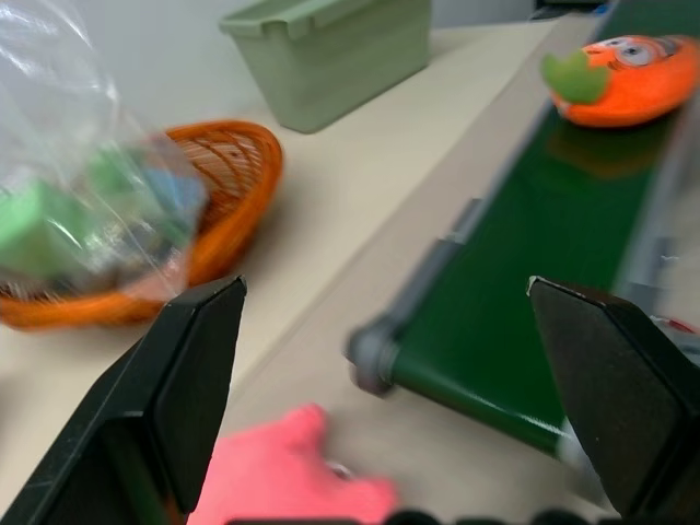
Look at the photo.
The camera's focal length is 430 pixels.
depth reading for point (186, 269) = 29.4 cm
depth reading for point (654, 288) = 18.8 cm
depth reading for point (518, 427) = 16.5 cm
